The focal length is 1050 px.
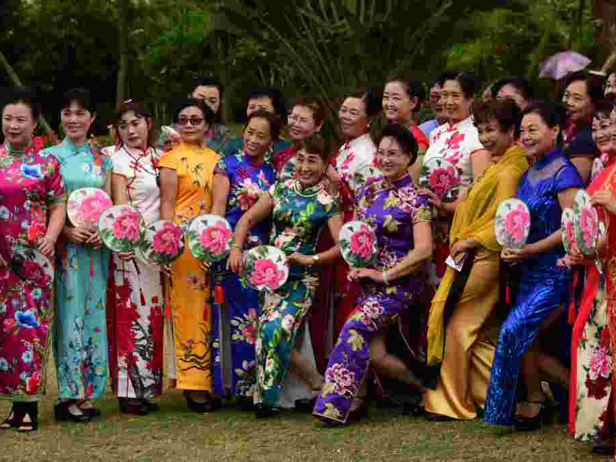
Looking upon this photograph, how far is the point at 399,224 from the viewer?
5.84 metres

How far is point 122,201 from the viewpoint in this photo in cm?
625

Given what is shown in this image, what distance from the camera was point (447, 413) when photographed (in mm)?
5798

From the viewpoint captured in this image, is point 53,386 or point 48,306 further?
point 53,386

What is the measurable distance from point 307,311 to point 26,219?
167 cm

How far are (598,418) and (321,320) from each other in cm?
195

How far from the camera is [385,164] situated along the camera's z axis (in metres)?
5.88

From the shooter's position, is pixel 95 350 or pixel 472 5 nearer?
pixel 95 350

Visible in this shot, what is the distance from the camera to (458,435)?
5.46 m

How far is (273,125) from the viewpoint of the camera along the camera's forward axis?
636 centimetres

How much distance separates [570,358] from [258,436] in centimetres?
173

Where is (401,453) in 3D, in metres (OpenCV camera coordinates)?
(0.46, 1.09, 5.14)

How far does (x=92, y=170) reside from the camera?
6.15 metres

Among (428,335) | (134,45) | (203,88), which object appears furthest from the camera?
(134,45)

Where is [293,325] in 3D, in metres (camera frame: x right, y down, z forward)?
(-0.08, 0.54, 5.98)

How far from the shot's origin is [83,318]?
609 centimetres

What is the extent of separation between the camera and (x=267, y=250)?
234 inches

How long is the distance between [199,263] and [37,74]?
1480 cm

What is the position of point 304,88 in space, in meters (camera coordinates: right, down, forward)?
(-0.04, -1.79, 13.10)

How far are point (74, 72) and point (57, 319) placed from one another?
15150 millimetres

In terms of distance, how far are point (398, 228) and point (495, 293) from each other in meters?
0.64

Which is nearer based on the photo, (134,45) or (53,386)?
(53,386)

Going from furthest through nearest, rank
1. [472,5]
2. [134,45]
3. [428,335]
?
[134,45]
[472,5]
[428,335]
